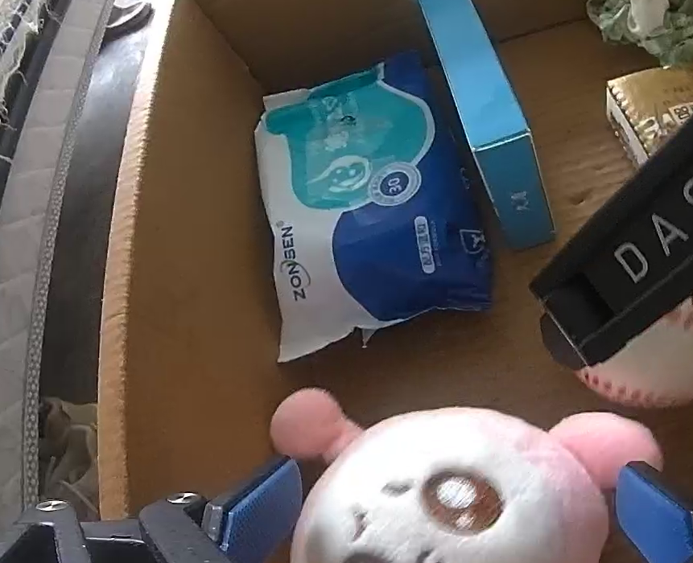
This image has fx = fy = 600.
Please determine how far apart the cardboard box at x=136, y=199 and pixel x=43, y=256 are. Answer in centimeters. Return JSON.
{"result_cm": 49.0}
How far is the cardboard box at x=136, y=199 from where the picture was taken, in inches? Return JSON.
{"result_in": 6.9}
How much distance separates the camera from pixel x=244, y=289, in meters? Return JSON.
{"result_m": 0.218}
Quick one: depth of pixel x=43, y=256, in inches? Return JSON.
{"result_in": 23.2}
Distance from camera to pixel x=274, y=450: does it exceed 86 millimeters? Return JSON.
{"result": true}
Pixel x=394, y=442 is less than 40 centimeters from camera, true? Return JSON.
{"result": true}
